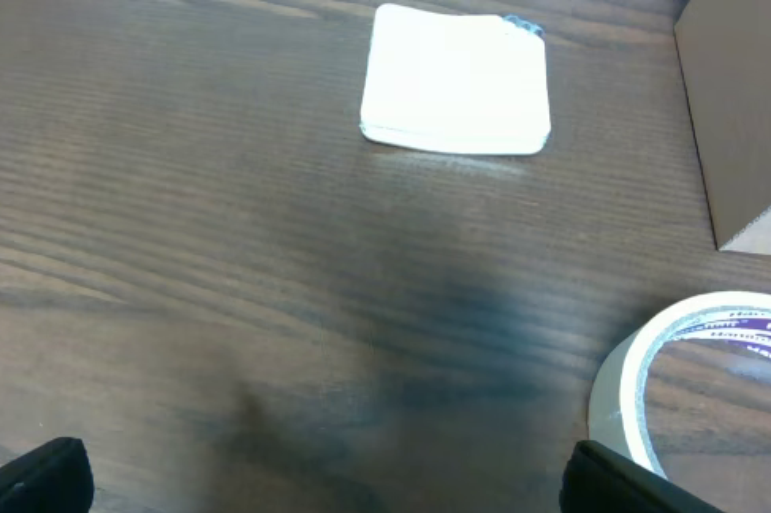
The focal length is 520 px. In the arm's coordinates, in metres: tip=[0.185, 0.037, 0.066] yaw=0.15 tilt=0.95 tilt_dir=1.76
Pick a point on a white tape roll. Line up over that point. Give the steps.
White tape roll: at (767, 323)
Spot straight below the gripper: (331, 506)
Offset right in the image ≈ 0.142 m
Offset up in the image ≈ 0.053 m
Image right, in the arm's axes = (cos(yaw), sin(yaw)) = (cos(0.15), sin(0.15)) = (0.989, 0.149)
Image up, in the arm's axes = (-sin(yaw), cos(yaw)) = (-0.149, 0.989)
Move = offset right · image right + offset up · image up = 0.142 · (0.989, 0.149) + 0.053 · (-0.149, 0.989) = (0.133, 0.074) m
New position = tip + move = (0.185, 0.037) + (0.133, 0.074) = (0.318, 0.111) m
Distance to move = √(0.133² + 0.074²) = 0.152 m
Lined up before moving (within 0.02 m)? 0.152 ≥ 0.02, so no
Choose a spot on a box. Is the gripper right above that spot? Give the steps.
Box: at (749, 40)
Spot straight below the gripper: (331, 506)
Offset right in the image ≈ 0.161 m
Offset up in the image ≈ 0.160 m
Image right, in the arm's axes = (cos(yaw), sin(yaw)) = (cos(0.15), sin(0.15)) = (0.989, 0.149)
Image up, in the arm's axes = (-sin(yaw), cos(yaw)) = (-0.149, 0.989)
Move = offset right · image right + offset up · image up = 0.161 · (0.989, 0.149) + 0.160 · (-0.149, 0.989) = (0.135, 0.182) m
New position = tip + move = (0.185, 0.037) + (0.135, 0.182) = (0.320, 0.219) m
Distance to move = √(0.135² + 0.182²) = 0.227 m
Lined up (within 0.02 m)? 0.227 ≥ 0.02, so no
